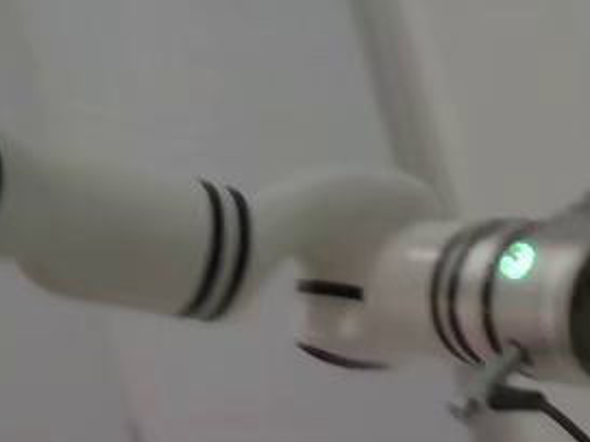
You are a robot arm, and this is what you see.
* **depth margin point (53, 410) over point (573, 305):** 110 centimeters.
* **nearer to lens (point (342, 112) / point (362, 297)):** Point (362, 297).
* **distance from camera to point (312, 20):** 153 centimeters.
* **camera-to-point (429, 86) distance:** 142 centimeters.
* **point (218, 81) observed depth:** 153 centimeters.
